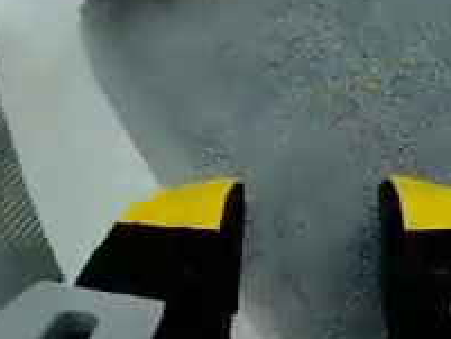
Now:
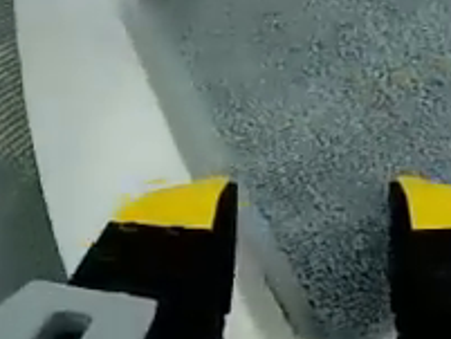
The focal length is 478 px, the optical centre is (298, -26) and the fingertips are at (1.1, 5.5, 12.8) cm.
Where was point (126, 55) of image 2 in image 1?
[106, 115]
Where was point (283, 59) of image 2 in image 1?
[243, 87]
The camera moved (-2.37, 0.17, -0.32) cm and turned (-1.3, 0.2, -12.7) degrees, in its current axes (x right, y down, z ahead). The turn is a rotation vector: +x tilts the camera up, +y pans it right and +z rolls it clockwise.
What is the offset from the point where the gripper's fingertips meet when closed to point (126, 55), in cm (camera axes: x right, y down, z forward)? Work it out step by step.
In image 1: (106, 115)
Lens distortion: too large to triangulate
Depth by eye ≈ 19.8 cm
Right of the camera ≈ -7.5 cm
Down from the camera ≈ 3.5 cm
Offset = (right, down, depth) - fingertips = (-7.5, 3.5, 19.8) - (1.1, 5.5, 12.8) = (-8.6, -2.0, 7.0) cm
Between the fingers? no
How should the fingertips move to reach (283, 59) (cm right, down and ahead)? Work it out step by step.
In image 1: (243, 87)
Lens distortion: small
With the camera's turn undone = (243, 87) rotated by (1.3, -0.2, 12.7) degrees = (219, 61)
Shift in x = 219 - 283 = -64 px
Pixels from centre = 219 - 298 = -79 px
Depth = (focal length * move right - pixels from centre * move ahead) / shift = (478 * (-2.37) - (-79) * (-0.32)) / (-64) = (-1132.86 - 25.28) / (-64) = -1158.14 / (-64) = 18.1 cm
Right of the camera = (x - centre x) * depth / focal length = (283 - 298) * 18.1 / 478 = -0.6 cm
Down from the camera = (y - centre y) * depth / focal length = (59 - (-26)) * 18.1 / 478 = 3.2 cm
Offset = (right, down, depth) - fingertips = (-0.6, 3.2, 18.1) - (1.1, 5.5, 12.8) = (-1.7, -2.3, 5.3) cm
Between the fingers? no
